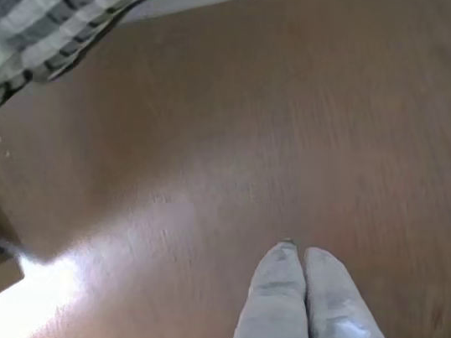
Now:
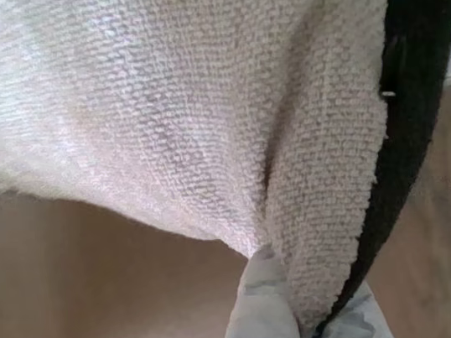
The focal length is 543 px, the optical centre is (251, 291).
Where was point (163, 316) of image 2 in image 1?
[195, 175]
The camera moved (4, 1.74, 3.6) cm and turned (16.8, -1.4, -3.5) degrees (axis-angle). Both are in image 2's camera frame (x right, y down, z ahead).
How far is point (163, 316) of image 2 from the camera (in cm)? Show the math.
Same point in image 1: (195, 175)
Lens distortion: small
With the camera's turn undone = (195, 175) rotated by (-16.8, 1.4, 3.5) degrees = (212, 333)
Disparity in x = 212 - 163 = 49 px
Pixels from centre = 212 - 251 = -39 px
Depth = (focal length · move right - pixels from centre · move ahead) / disparity = (543 · 4 - (-39) · 3.6) / 49 = (2172 - (-140.4)) / 49 = 2312.4 / 49 = 47.2 cm
